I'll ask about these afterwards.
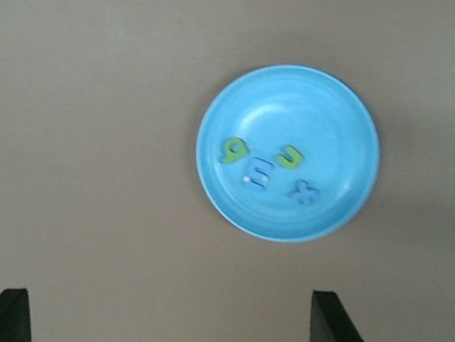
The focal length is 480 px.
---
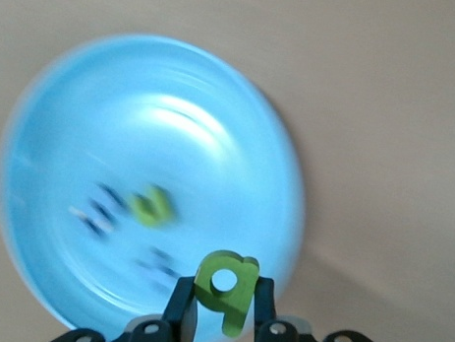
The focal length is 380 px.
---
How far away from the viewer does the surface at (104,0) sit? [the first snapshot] about 0.548m
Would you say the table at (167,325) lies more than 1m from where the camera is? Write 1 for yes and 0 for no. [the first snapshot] 0
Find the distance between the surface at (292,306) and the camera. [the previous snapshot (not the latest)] about 0.602m
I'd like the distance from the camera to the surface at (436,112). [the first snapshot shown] about 0.547m
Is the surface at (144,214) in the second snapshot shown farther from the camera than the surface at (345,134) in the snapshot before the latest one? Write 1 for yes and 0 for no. 0
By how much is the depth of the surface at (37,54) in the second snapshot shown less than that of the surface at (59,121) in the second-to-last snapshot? 0.297m
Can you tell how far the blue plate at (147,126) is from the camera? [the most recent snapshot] about 0.256m
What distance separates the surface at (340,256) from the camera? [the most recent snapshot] about 0.236m
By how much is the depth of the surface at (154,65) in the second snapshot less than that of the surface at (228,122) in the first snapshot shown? 0.309m
